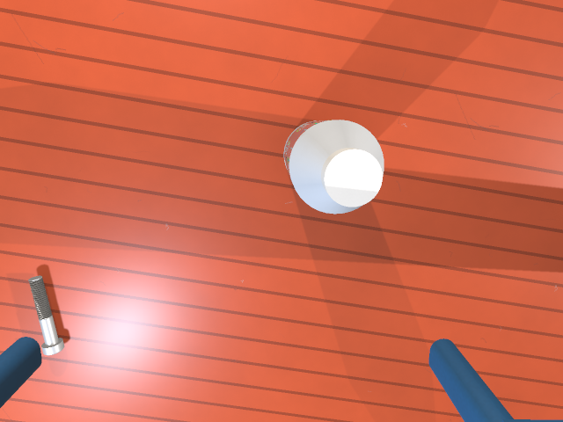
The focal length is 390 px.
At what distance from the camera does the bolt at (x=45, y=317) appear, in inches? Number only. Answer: 14.6
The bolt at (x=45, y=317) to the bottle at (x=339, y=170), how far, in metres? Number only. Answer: 0.329
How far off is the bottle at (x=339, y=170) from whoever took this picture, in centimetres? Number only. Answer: 20.1
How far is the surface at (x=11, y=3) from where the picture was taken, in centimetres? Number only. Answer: 32.3
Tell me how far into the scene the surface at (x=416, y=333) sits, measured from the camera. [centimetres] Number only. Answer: 40.1
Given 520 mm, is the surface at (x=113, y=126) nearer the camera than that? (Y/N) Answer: Y
